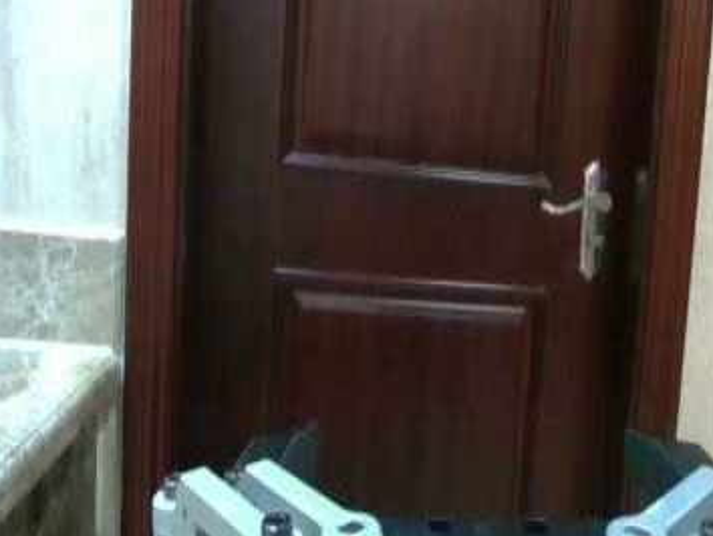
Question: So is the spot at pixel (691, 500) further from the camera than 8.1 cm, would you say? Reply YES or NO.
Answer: YES.

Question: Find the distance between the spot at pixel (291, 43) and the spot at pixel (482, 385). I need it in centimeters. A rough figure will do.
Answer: 51 cm.

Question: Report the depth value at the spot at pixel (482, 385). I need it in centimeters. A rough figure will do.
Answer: 106 cm.

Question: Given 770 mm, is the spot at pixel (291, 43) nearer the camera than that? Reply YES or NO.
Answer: NO.

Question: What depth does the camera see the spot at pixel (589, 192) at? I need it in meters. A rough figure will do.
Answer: 1.03 m.

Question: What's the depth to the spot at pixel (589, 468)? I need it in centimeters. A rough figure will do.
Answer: 107 cm.

